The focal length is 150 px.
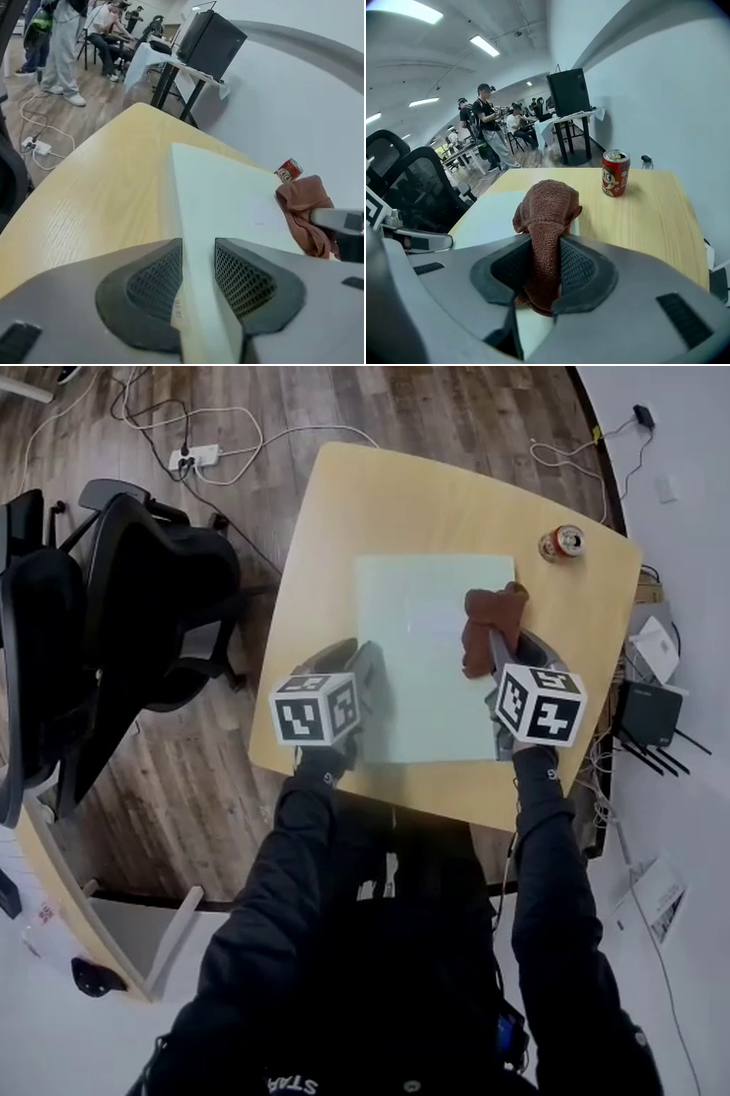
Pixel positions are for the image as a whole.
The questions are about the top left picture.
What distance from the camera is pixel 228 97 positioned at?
145.4 cm

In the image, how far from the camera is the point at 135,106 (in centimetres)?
32.7

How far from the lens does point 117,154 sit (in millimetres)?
220

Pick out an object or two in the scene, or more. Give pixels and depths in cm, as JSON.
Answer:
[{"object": "board", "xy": [222, 201], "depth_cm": 15.1}]

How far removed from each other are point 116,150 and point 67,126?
1.36 m

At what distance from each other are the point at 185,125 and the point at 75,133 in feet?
4.04

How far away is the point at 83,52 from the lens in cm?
222.8

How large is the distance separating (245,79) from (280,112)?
63.0cm

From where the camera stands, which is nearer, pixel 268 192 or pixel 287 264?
pixel 287 264

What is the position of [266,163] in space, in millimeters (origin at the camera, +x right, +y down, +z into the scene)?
(653, -136, 1028)

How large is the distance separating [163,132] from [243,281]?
11.62 inches

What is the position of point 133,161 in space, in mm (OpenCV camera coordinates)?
(-75, -31, 225)

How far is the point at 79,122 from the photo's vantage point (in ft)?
3.96

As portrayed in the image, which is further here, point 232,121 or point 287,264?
point 232,121

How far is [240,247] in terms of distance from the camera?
93 mm

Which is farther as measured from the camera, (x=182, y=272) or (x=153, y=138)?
(x=153, y=138)

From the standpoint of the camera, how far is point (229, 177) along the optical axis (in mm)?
178

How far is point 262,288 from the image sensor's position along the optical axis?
0.06 meters
